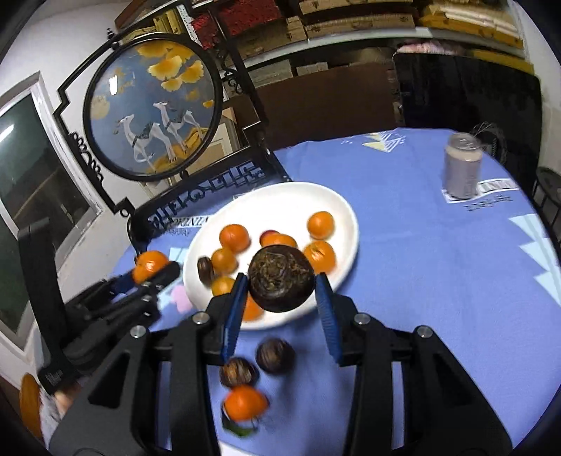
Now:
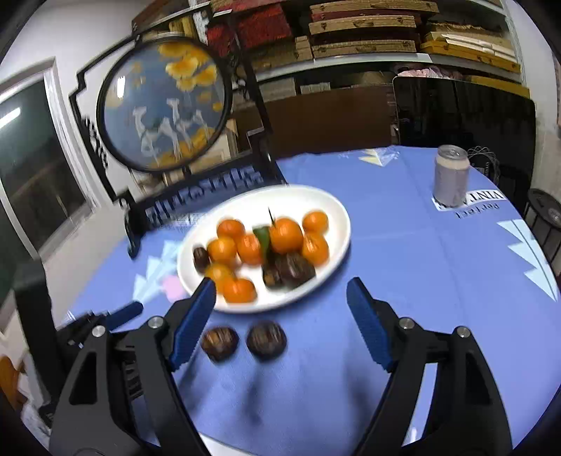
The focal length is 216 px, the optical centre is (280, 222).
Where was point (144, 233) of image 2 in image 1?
[149, 240]
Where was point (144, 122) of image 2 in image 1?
[134, 129]
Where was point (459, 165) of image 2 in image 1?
[470, 156]
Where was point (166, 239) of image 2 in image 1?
[171, 245]
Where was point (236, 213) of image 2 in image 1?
[238, 214]
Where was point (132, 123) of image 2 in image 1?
[121, 131]
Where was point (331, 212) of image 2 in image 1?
[337, 212]
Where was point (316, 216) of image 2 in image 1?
[321, 219]
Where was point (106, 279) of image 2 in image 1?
hidden
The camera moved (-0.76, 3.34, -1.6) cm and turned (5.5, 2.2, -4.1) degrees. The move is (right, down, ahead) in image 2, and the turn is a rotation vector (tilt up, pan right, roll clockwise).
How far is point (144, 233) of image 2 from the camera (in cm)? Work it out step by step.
In image 1: (149, 240)
Lens distortion: too large to triangulate
Depth by eye ≈ 46.0 cm
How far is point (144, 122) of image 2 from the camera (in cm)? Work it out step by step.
In image 1: (134, 129)
Lens distortion: too large to triangulate
Depth by eye ≈ 34.2 cm
